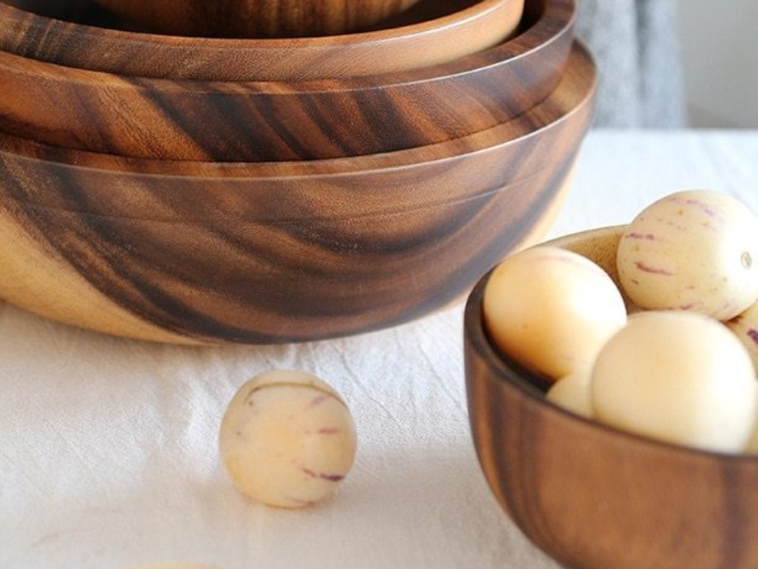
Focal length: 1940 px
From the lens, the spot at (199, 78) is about eighty-four centimetres away.
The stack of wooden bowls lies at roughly eighty-four centimetres from the camera.
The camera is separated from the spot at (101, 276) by eighty-five centimetres.
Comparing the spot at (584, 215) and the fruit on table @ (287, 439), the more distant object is the spot at (584, 215).
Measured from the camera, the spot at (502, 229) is eighty-eight centimetres away.
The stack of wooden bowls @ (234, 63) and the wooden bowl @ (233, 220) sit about seven centimetres from each other.
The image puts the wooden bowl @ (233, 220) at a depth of eighty-two centimetres.
